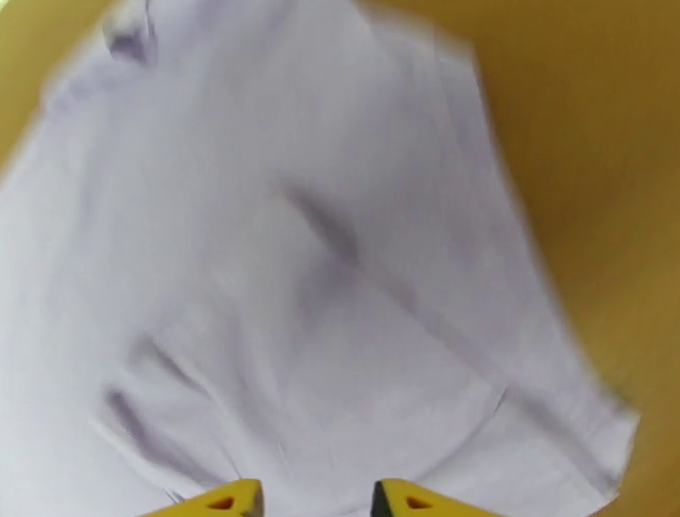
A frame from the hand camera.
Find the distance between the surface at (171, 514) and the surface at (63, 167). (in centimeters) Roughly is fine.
Roughly 25cm.
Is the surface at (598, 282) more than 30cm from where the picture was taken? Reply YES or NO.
NO.
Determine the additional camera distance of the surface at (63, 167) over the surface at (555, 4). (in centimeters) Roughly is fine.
Roughly 6cm.
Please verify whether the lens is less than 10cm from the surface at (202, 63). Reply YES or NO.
NO.
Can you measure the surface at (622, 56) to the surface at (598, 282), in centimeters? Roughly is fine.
Roughly 11cm.
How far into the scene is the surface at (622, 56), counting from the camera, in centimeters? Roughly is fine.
Roughly 16cm.
